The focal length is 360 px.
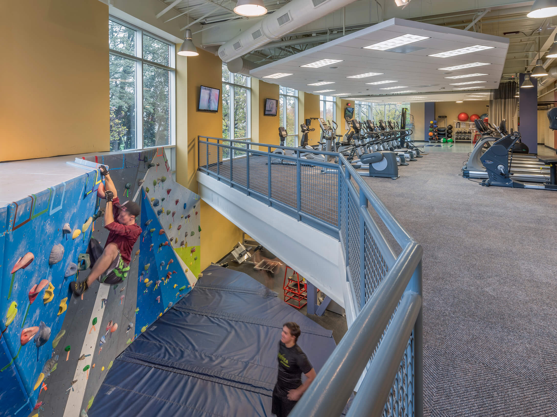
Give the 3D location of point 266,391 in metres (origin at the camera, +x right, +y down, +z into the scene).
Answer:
(-0.18, 2.60, 5.15)

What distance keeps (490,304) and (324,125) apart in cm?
825

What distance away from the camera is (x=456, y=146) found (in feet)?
65.9

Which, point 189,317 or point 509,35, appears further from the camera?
point 509,35

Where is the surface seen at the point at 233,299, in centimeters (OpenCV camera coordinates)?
(-99, 201, 803)

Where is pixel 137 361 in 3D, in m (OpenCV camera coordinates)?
(-2.32, 2.51, 5.88)

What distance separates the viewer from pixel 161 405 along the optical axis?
4932 mm

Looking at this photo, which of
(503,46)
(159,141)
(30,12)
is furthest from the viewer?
(159,141)

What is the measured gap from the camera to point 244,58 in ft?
38.5

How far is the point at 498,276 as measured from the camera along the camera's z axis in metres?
2.86

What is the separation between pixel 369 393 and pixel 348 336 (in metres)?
0.08

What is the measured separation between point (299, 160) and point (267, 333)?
3791 mm

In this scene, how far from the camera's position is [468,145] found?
21995mm

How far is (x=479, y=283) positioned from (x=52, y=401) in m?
4.10

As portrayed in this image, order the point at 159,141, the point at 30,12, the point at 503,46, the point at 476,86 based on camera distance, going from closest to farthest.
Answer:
1. the point at 30,12
2. the point at 503,46
3. the point at 159,141
4. the point at 476,86

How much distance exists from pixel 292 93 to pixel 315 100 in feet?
6.45

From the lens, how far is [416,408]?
90 cm

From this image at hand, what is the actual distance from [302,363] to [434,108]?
24840 mm

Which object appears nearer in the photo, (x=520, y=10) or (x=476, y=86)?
(x=520, y=10)

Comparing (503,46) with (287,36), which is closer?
(503,46)

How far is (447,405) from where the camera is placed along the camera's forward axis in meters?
1.57

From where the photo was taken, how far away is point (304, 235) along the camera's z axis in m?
4.40

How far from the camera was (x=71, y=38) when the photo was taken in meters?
5.67
